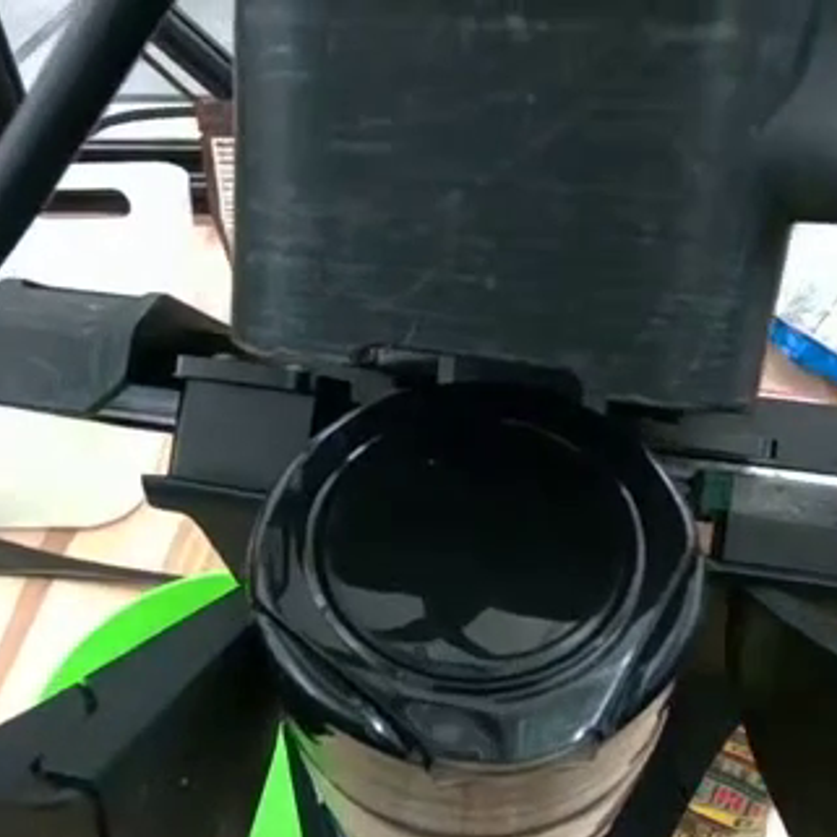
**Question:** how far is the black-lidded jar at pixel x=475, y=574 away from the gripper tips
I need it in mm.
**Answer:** Close to 29 mm.

